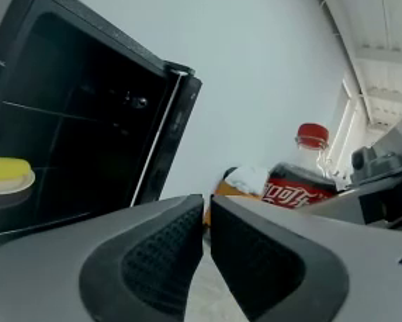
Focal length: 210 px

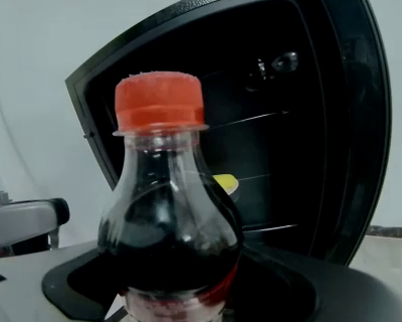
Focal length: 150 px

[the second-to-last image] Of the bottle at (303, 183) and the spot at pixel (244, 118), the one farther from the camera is the spot at pixel (244, 118).
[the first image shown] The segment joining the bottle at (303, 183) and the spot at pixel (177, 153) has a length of 1.2 metres.
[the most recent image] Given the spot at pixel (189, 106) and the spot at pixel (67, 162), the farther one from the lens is the spot at pixel (67, 162).
